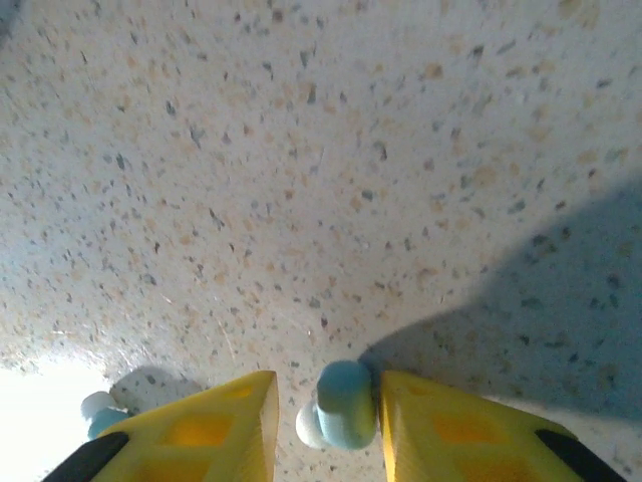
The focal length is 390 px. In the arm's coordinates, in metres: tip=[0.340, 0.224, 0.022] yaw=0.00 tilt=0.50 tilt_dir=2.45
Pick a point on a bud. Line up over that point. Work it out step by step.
Bud: at (345, 403)
Where the gripper would land: (328, 391)
Error right in the image ~ 0.004 m
Error up in the image ~ -0.003 m
Image right, in the arm's axes = (cos(yaw), sin(yaw)) = (cos(0.00), sin(0.00)) = (1.000, 0.000)
Image up, in the arm's axes = (-sin(yaw), cos(yaw)) = (0.000, 1.000)
Move = error right * image right + error up * image up = 0.004 * (1.000, 0.000) + (-0.003) * (0.000, 1.000) = (0.004, -0.003) m
Goal = tip + move = (0.340, 0.224) + (0.004, -0.003) = (0.344, 0.221) m
Distance to move = sqrt(0.004**2 + (-0.003)**2) = 0.005 m
Lined up to begin with (within 0.02 m)? 0.005 < 0.02, so yes
